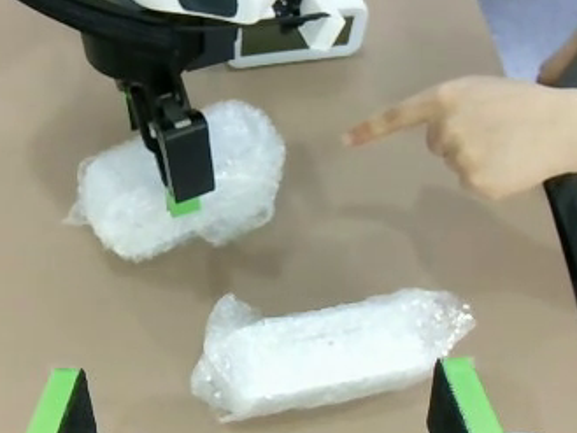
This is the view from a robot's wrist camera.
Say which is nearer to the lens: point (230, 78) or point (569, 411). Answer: point (569, 411)
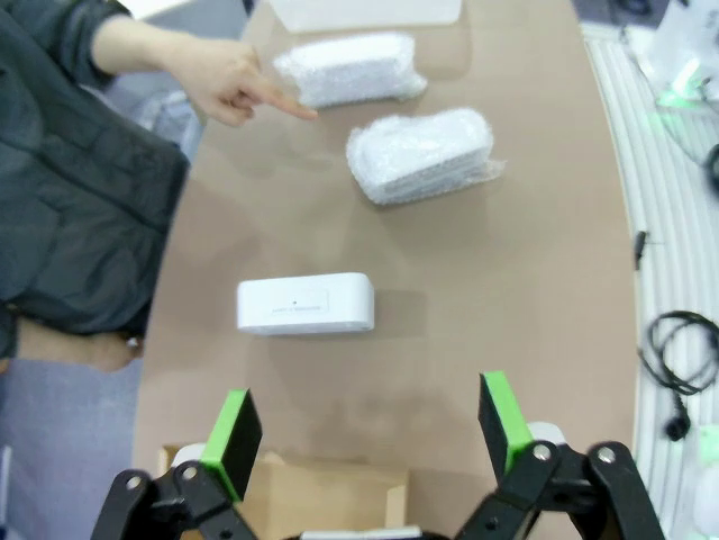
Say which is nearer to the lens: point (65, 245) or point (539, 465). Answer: point (539, 465)
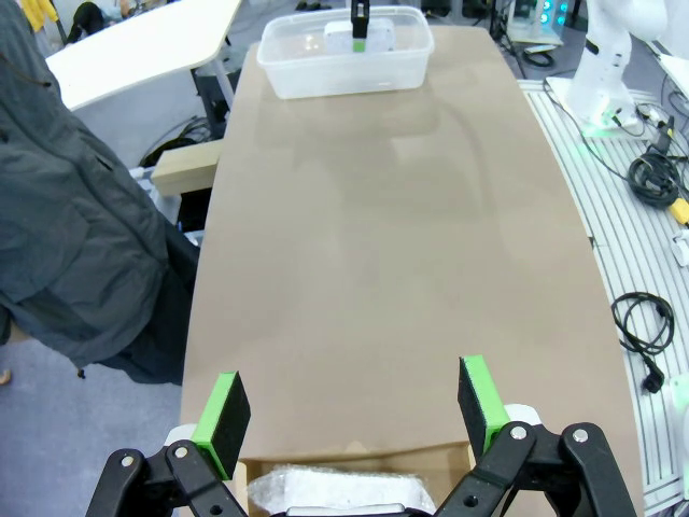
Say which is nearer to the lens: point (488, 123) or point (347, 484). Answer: point (347, 484)
